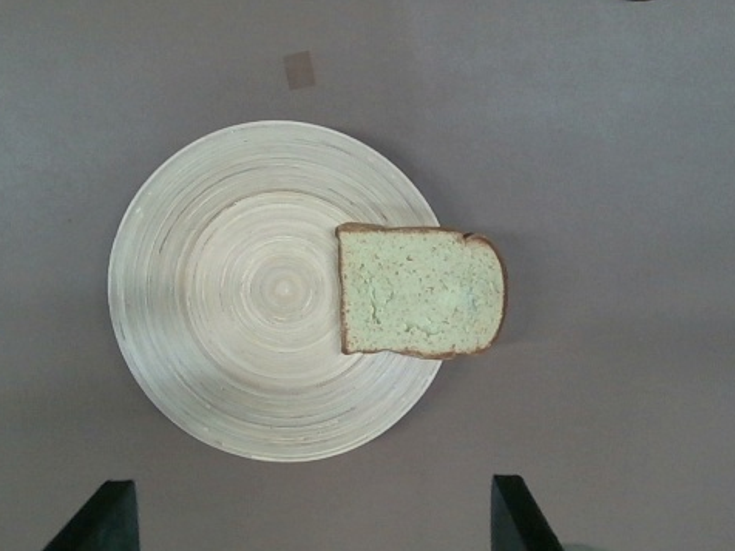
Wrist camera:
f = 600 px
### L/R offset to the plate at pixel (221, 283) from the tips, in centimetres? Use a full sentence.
The lateral shift required before the jaws line up with the plate at pixel (221, 283) is 11.2cm to the left.

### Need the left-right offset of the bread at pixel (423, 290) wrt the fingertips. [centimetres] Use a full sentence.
With respect to the gripper tips, the lateral displacement of the bread at pixel (423, 290) is 6.7cm to the right.

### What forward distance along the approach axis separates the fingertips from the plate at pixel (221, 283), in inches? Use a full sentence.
For the fingertips to be even with the plate at pixel (221, 283), the arm must advance 15.1in.

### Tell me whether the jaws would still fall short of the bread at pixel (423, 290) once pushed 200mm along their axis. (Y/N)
Y

